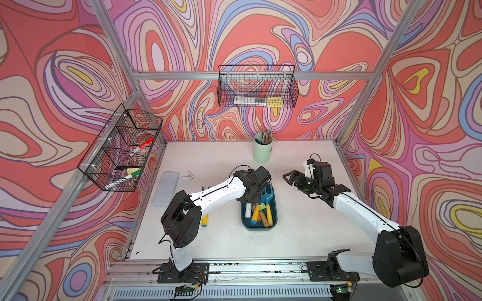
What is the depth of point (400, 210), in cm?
78.6
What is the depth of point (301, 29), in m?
0.798
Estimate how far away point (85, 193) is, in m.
0.664
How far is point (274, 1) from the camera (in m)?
0.737
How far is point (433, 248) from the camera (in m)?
0.650
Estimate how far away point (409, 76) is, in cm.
73.7
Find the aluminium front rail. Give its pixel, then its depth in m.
(259, 281), 0.737 m
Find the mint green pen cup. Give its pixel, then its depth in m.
(262, 142), 1.060 m
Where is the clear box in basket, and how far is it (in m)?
(245, 101), 0.838 m
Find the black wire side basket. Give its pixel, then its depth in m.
(114, 162), 0.753 m
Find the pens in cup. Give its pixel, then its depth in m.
(266, 137), 1.029 m
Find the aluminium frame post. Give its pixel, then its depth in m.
(359, 107), 1.049 m
